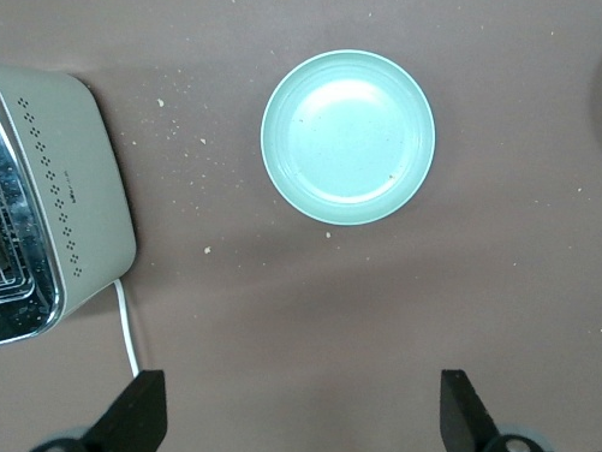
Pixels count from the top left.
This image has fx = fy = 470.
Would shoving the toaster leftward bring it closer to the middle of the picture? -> No.
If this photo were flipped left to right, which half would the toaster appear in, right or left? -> Right.
